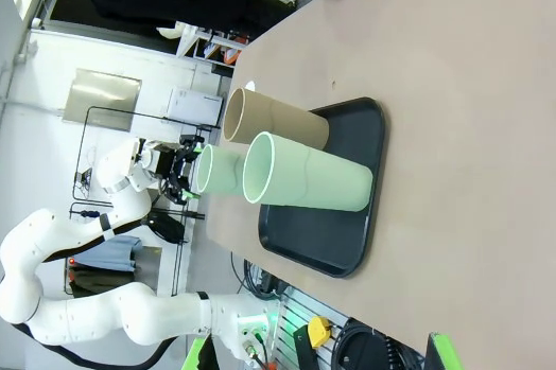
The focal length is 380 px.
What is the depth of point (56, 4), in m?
2.961
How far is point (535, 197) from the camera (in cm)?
31.9
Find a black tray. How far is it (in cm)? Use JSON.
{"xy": [327, 240], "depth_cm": 59.3}
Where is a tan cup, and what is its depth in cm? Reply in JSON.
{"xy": [254, 112], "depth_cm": 53.2}
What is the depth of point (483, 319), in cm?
35.4
